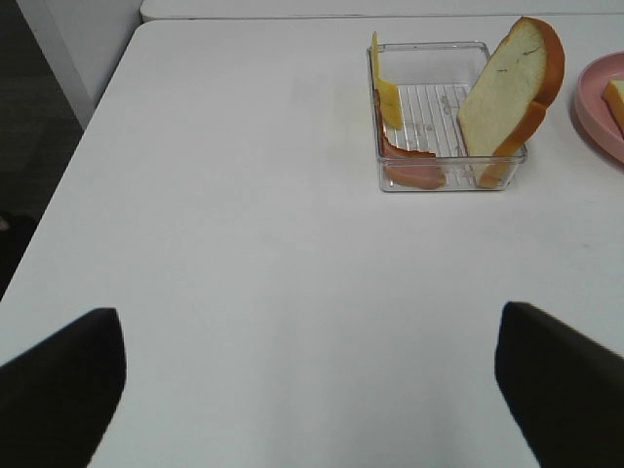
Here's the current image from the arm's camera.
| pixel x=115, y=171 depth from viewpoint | 50cm. |
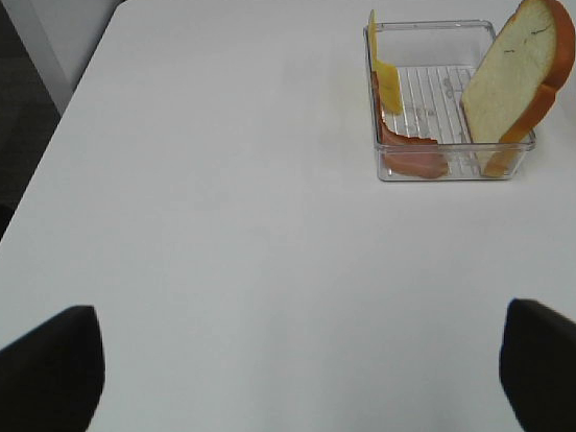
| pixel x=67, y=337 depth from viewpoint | 10cm. |
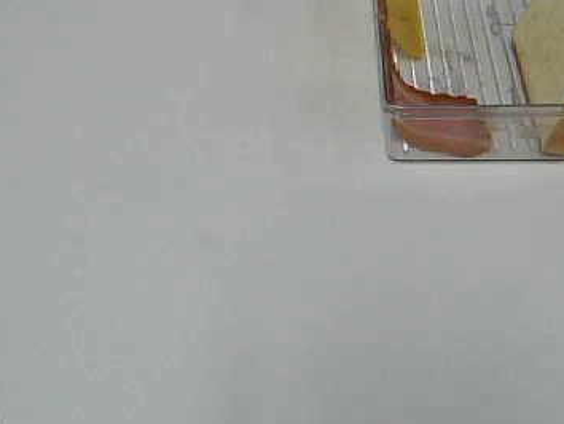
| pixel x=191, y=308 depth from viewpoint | 41cm. |
